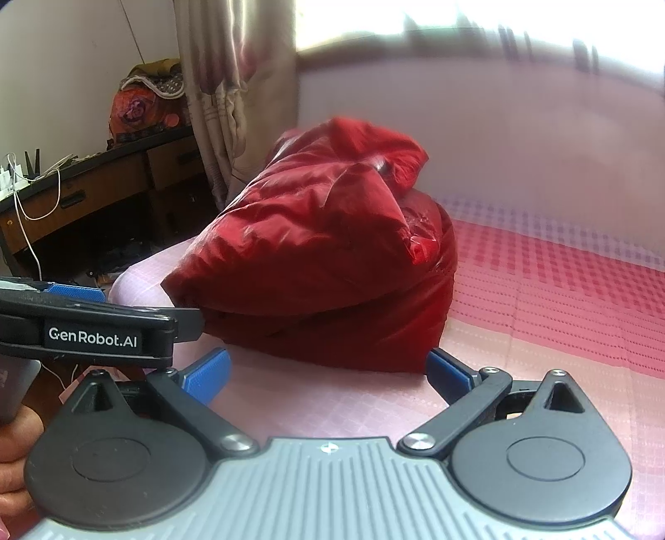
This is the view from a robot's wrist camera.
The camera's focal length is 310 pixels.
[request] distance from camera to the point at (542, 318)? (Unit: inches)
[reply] 12.4 in
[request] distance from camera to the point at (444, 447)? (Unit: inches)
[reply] 2.2 in
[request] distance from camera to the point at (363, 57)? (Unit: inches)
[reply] 24.2 in
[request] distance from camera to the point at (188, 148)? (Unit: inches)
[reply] 41.5 in
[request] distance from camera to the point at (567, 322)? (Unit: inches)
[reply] 11.7 in
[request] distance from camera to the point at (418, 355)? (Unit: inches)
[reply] 11.2 in
